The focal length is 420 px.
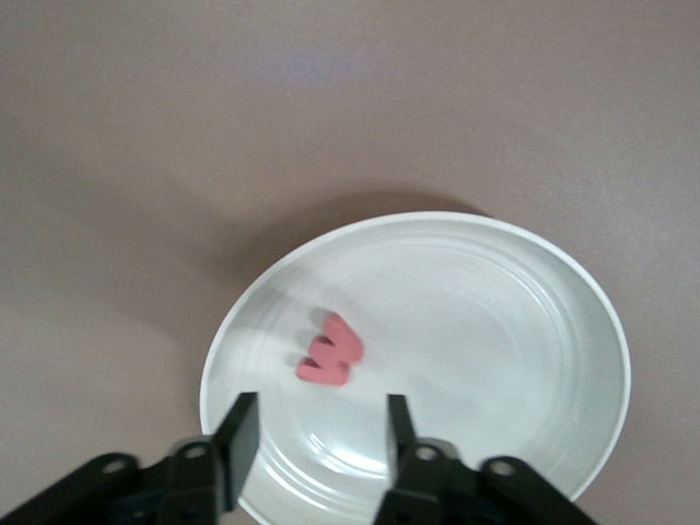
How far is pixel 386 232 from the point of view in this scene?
6.90 inches

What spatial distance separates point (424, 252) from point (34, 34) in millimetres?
175

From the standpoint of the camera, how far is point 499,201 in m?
0.19

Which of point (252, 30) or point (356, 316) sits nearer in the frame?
point (252, 30)

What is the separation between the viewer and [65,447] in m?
0.23

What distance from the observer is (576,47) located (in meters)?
0.17

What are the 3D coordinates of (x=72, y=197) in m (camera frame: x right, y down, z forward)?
(-0.121, -0.029, 0.181)

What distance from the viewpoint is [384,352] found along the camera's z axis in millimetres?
207

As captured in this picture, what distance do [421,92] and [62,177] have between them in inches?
6.09

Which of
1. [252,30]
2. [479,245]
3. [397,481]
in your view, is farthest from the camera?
[479,245]

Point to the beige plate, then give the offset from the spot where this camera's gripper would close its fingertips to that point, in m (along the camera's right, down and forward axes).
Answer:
(526, 328), offset (0.094, -0.029, 0.038)

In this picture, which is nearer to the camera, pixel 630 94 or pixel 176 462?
pixel 176 462

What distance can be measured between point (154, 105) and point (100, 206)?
0.05 m

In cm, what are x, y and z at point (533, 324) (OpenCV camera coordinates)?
(8.6, 2.9, 20.0)

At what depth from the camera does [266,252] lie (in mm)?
192

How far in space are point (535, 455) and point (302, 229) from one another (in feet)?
0.56

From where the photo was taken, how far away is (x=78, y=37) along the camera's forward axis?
160 mm

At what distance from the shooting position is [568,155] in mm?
181
